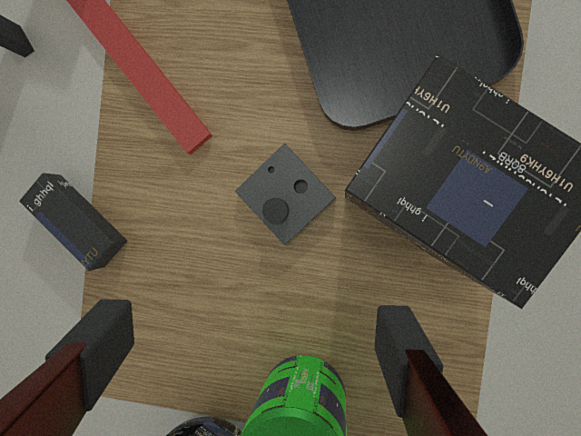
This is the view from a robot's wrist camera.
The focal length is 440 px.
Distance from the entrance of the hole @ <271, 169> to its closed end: 0.8 cm
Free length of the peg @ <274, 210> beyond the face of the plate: 1.1 cm
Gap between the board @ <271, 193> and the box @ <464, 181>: 0.8 cm
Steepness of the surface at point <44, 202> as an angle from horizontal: 0°
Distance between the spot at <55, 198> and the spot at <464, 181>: 35.1 cm
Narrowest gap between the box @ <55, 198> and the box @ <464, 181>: 20.7 cm
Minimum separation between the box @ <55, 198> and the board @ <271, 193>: 11.6 cm
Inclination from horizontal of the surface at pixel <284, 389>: 90°
